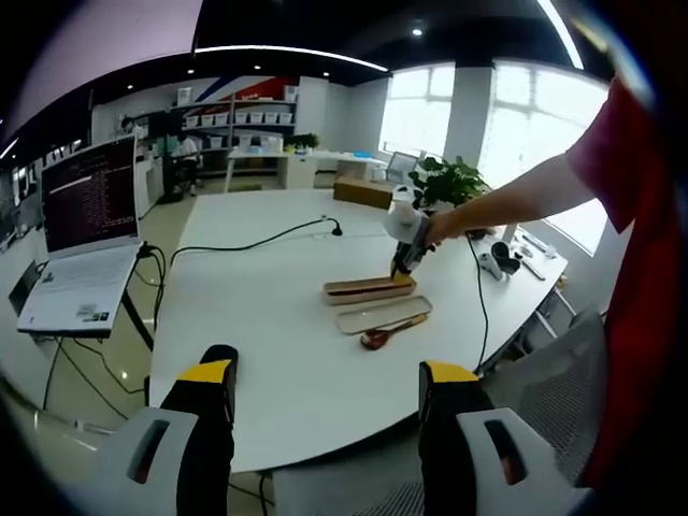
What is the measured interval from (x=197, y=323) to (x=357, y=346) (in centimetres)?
31.9

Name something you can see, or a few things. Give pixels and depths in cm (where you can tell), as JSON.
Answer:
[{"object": "potted plant", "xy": [446, 183], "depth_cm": 102.7}, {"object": "table", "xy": [258, 324], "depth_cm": 41.1}, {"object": "tray", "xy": [366, 288], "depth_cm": 53.4}, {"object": "laptop", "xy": [81, 231]}]

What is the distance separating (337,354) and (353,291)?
17.2 cm

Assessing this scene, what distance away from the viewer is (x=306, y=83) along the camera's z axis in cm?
459.2

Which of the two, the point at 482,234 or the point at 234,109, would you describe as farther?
the point at 234,109

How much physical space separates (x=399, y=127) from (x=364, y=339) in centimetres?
465.0

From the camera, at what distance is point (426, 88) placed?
3.033 metres

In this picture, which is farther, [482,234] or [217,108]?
[217,108]

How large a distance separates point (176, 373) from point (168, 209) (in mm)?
4096

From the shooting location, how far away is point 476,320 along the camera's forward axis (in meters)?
0.485

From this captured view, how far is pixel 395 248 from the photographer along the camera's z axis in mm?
762

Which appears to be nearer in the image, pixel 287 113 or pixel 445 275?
pixel 445 275

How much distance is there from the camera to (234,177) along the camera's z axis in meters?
4.588

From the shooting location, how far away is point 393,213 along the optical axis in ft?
1.369

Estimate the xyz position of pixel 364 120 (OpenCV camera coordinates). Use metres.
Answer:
(0.663, -3.437, 4.825)

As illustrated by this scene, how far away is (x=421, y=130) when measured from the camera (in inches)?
134.05

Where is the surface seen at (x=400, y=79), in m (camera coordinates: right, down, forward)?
(1.323, -3.848, 3.549)

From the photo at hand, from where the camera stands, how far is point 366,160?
313.4cm
